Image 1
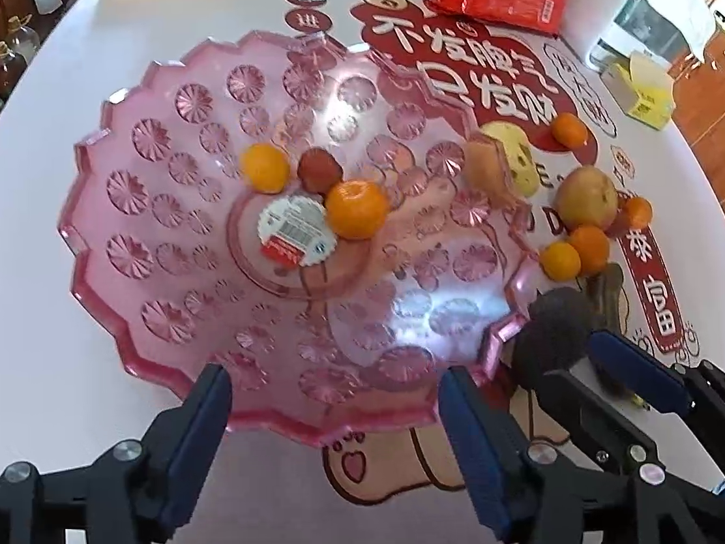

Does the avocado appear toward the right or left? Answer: right
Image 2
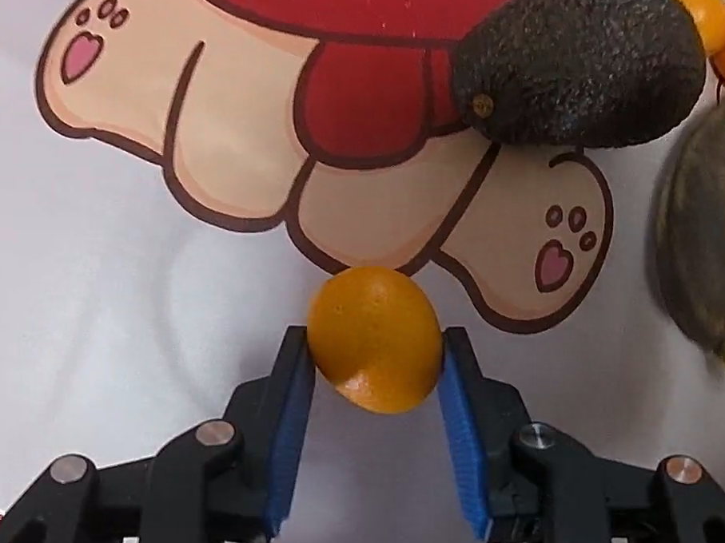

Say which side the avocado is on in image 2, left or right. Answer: right
